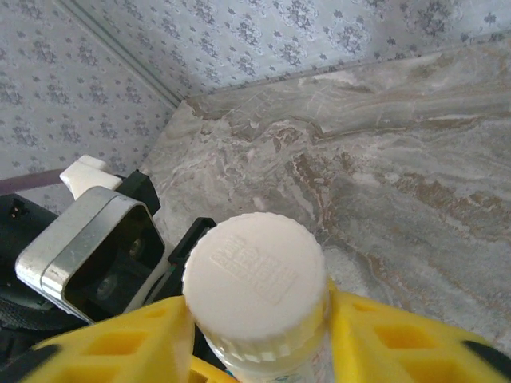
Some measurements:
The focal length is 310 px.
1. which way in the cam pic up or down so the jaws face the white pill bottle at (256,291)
Up.
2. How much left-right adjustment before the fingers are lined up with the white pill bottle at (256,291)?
1mm left.
